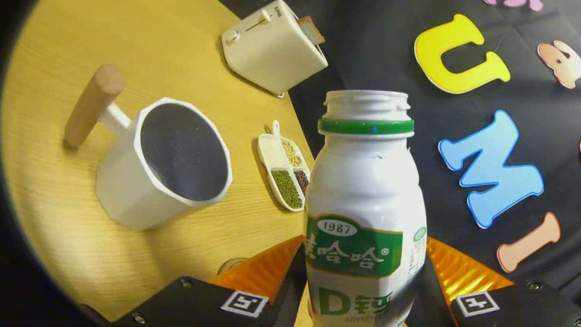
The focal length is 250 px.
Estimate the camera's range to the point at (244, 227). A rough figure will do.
roughly 30 cm
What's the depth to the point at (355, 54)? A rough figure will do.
roughly 69 cm
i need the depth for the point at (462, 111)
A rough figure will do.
roughly 57 cm
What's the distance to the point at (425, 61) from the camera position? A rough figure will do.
roughly 60 cm
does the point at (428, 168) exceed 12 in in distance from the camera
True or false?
true
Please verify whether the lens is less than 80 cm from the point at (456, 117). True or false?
true
